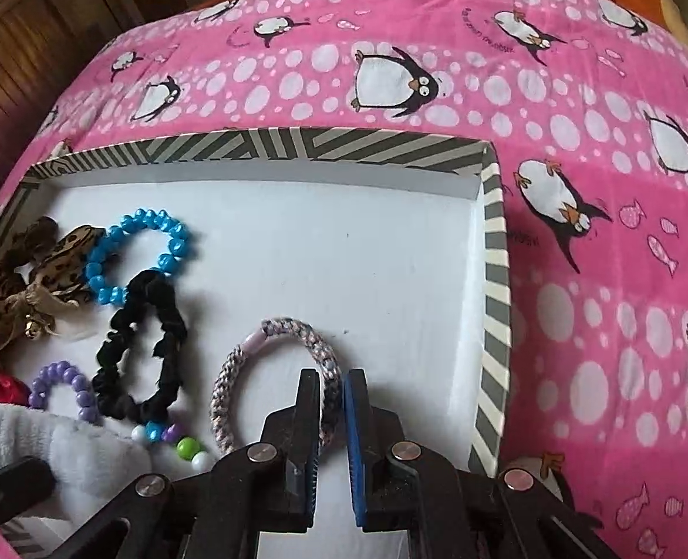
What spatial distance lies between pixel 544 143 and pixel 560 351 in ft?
0.37

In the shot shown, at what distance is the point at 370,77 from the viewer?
0.20 meters

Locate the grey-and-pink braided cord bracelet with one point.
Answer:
[228, 390]

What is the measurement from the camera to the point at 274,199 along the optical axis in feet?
0.57

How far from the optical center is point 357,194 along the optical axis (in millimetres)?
168

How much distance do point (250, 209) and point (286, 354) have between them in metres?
0.08

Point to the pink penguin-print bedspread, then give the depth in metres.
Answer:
[615, 167], 0.152 metres

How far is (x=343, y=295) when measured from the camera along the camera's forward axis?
148 mm

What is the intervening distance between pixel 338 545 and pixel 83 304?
7.03 inches

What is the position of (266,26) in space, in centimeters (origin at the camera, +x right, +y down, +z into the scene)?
(-6.1, -21.3, 24.4)

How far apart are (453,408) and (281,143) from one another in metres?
0.13

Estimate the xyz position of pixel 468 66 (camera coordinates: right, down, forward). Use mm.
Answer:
(78, -131, 187)

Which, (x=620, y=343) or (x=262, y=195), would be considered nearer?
(x=620, y=343)

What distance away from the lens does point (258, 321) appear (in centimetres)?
14.8

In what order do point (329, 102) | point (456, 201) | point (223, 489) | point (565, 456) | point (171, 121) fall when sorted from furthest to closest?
point (171, 121) → point (329, 102) → point (456, 201) → point (565, 456) → point (223, 489)

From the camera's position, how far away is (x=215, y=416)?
0.13 meters

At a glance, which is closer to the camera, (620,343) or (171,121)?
(620,343)

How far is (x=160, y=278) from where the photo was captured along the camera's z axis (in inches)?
5.77

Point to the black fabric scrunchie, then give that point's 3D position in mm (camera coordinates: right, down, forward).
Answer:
(128, 378), at (-102, 46, 145)

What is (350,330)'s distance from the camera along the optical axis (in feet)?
0.46
